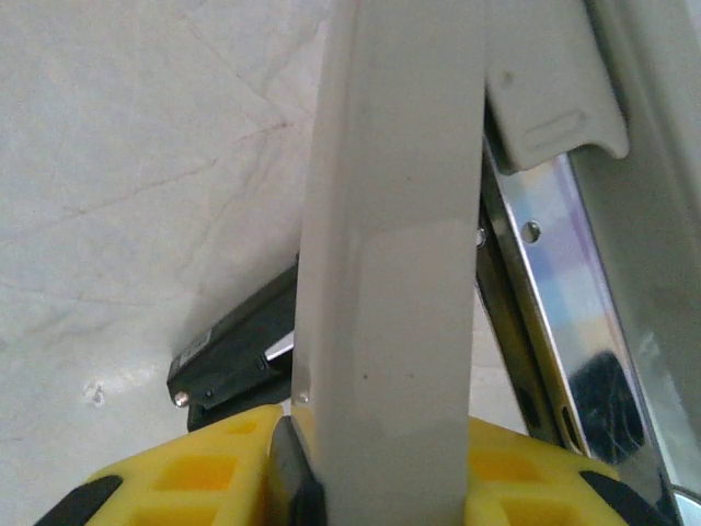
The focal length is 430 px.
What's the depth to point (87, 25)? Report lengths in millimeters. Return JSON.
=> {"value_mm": 165}
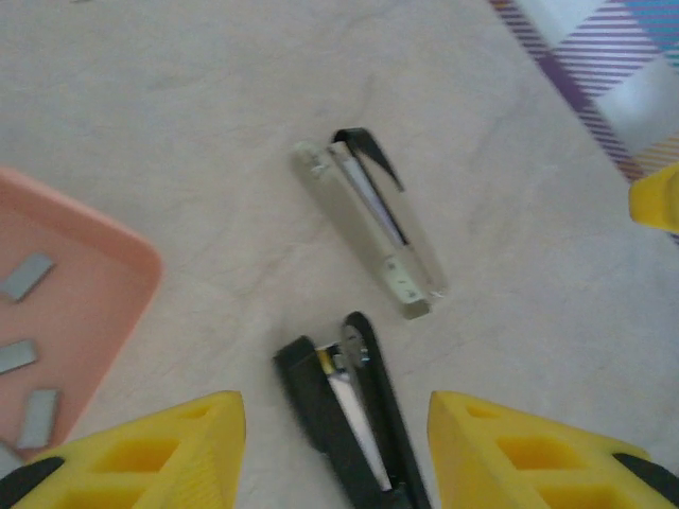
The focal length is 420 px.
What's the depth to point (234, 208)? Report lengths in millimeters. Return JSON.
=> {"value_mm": 290}
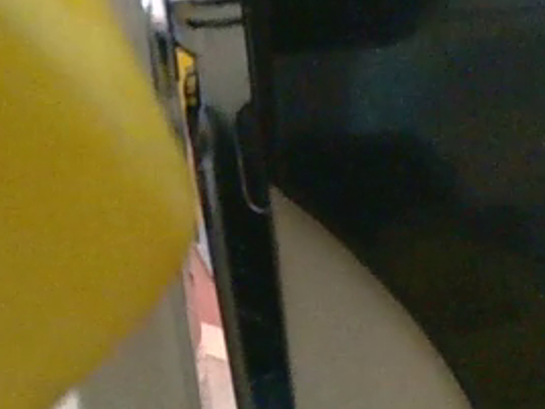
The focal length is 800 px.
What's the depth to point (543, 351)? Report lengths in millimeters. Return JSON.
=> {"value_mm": 55}
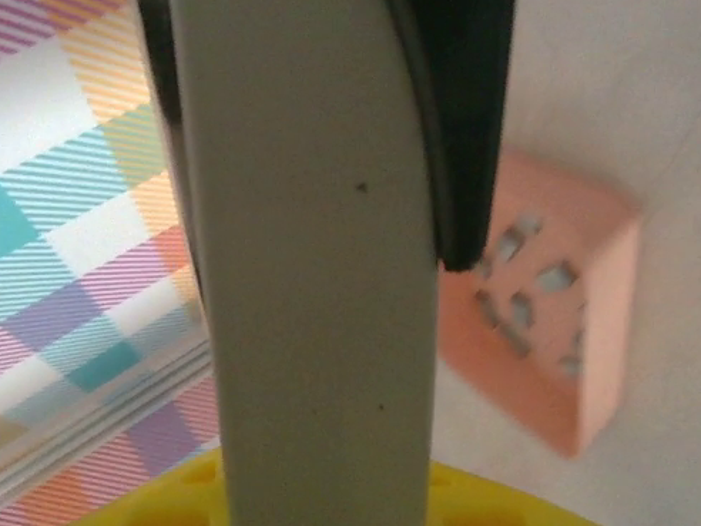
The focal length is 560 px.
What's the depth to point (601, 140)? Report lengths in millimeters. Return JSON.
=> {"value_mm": 262}
